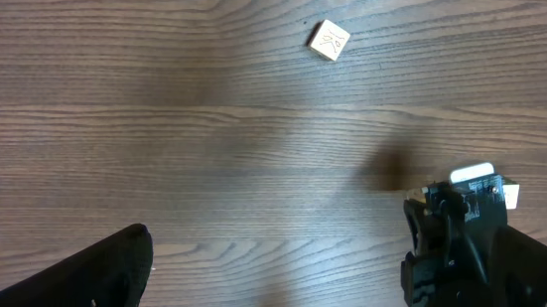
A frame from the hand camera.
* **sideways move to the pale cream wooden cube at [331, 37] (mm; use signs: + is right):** 15
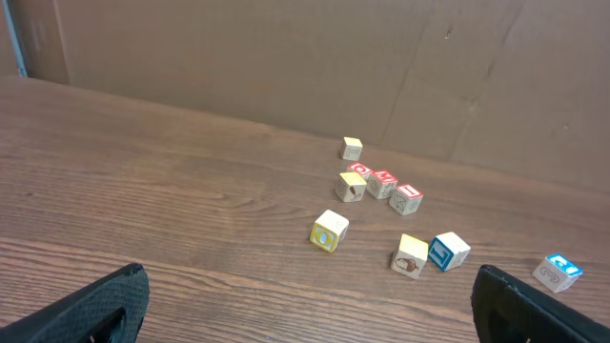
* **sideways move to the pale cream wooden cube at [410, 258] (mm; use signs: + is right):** 110
